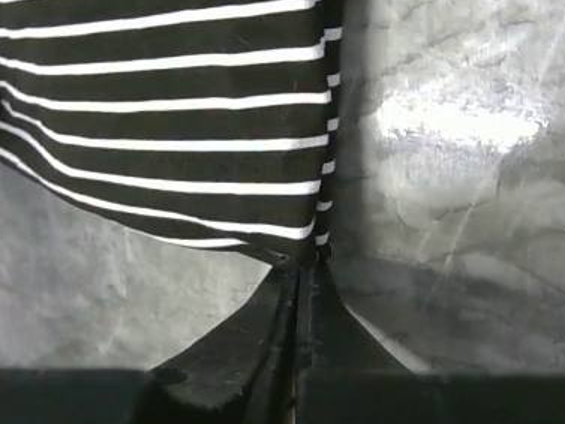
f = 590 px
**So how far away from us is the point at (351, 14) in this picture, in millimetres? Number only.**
118

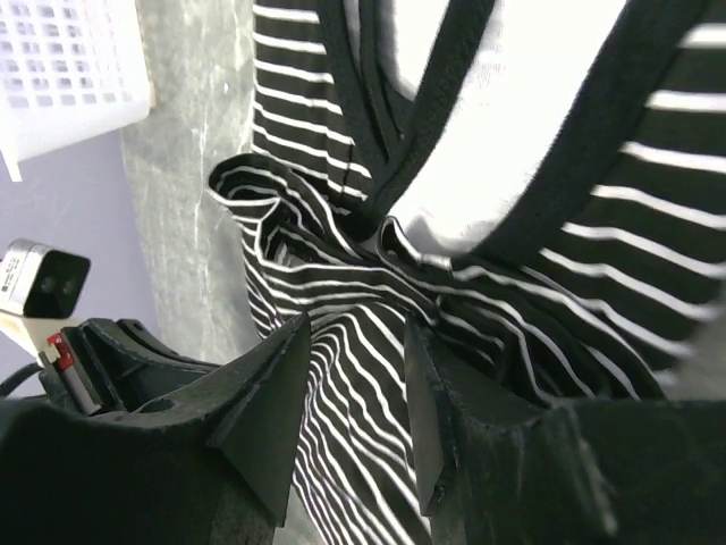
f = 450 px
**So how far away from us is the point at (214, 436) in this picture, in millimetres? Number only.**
63

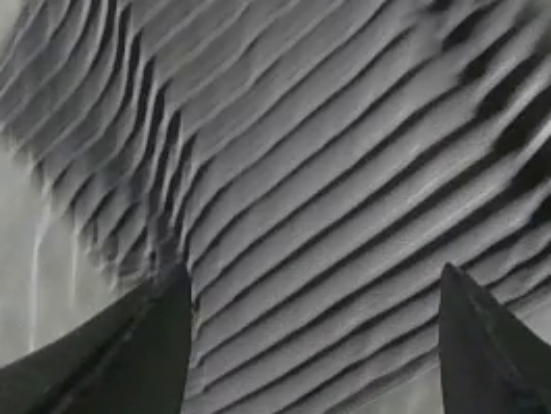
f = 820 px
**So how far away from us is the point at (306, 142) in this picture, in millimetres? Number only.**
278

